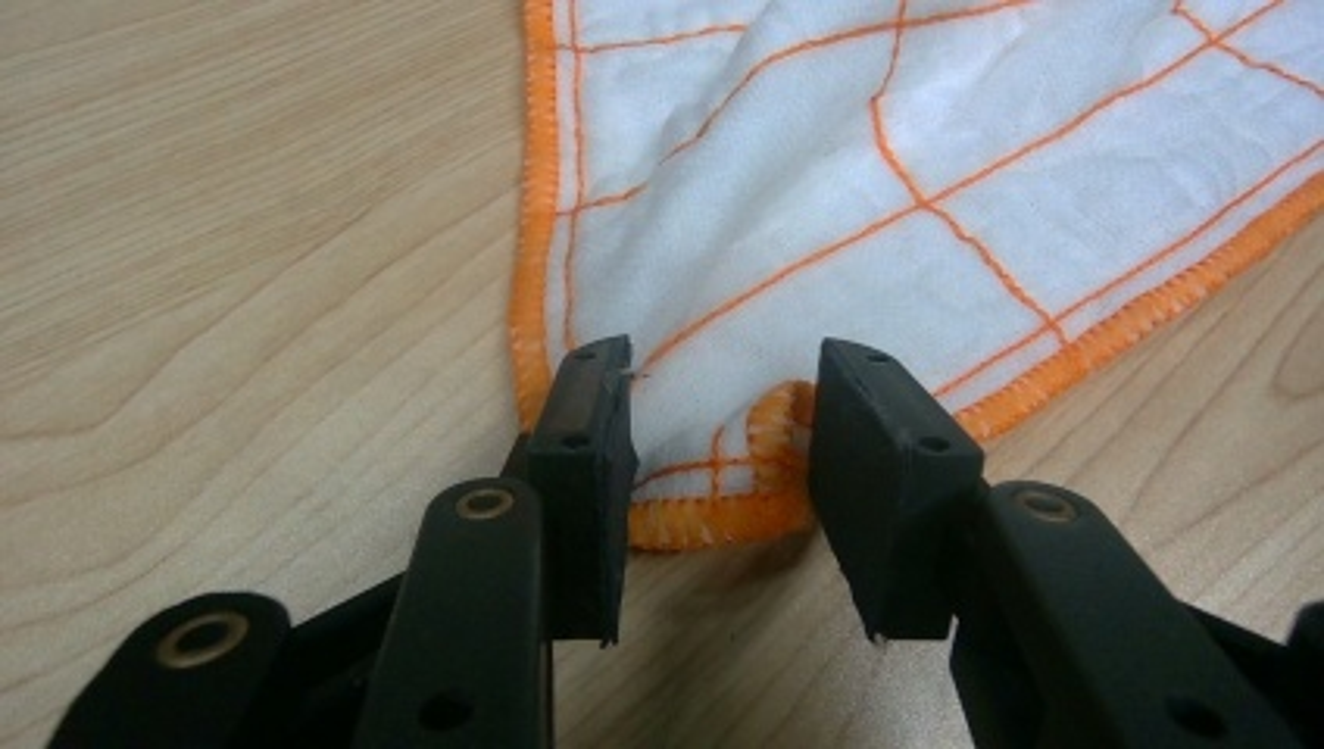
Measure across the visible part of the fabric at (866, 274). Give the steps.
True size ≈ 13.9 cm
Endpoints: (516, 274), (1231, 274)
Size in the image = 1231 − 516 = 715 px
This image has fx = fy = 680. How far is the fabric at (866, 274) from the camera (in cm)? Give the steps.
Distance = focal length × true size / size in the image = 680 × 13.9 / 715 = 13.2 cm
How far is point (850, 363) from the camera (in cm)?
8.9
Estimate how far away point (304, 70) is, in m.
0.153
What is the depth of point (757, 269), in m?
0.111
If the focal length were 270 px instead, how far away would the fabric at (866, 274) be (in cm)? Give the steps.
Distance = focal length × true size / size in the image = 270 × 13.9 / 715 = 5.2 cm
